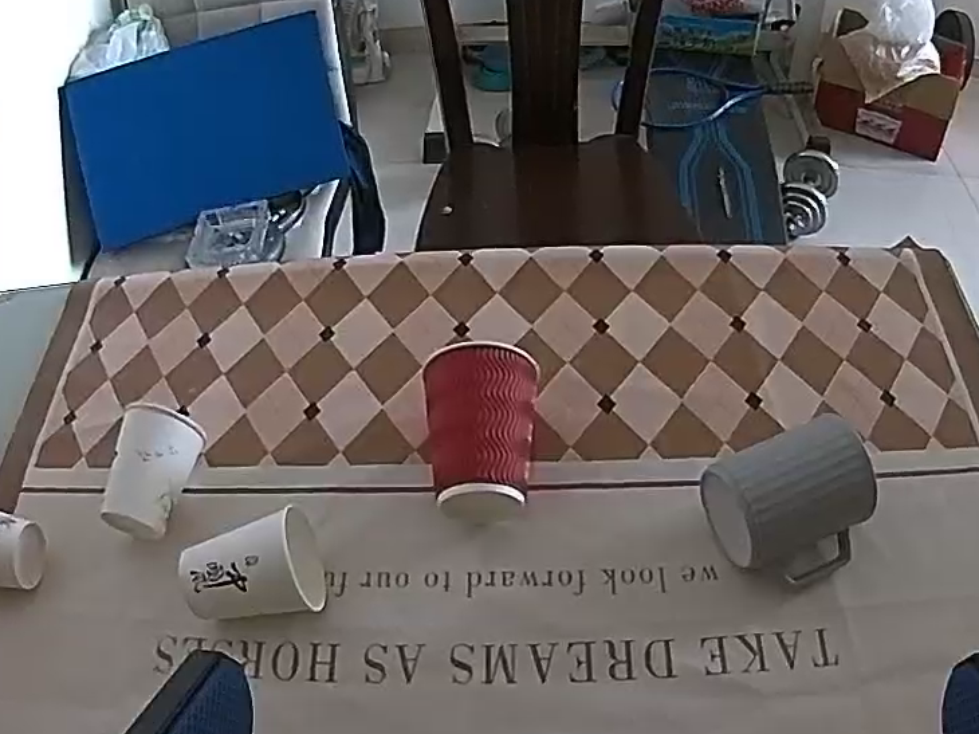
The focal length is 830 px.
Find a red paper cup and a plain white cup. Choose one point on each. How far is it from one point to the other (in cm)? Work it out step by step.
Red paper cup: pixel (480, 389), depth ≈ 59.0 cm
Plain white cup: pixel (160, 444), depth ≈ 57.4 cm
Gap in the image plane ≈ 25.5 cm
Depth gap = 59.0 − 57.4 = 1.6 cm
Total distance = √(gap in the image plane² + depth gap²) = √(25.5² + 1.6²) = 25.6 cm
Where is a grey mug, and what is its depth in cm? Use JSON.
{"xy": [786, 499], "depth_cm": 54.5}
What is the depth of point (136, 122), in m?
1.126
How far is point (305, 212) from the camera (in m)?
1.272
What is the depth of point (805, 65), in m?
2.237
